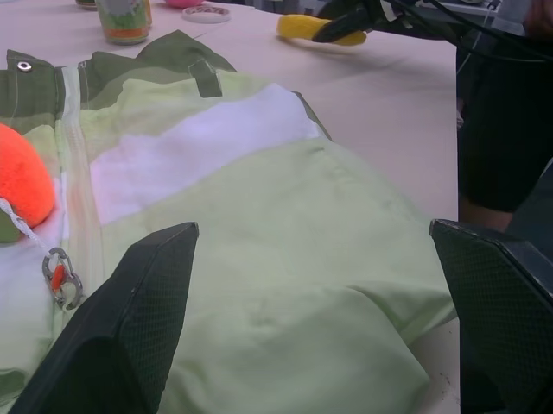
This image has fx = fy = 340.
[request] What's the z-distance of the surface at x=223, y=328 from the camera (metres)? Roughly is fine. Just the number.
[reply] 0.11
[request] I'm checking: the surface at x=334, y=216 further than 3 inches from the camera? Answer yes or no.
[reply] Yes.
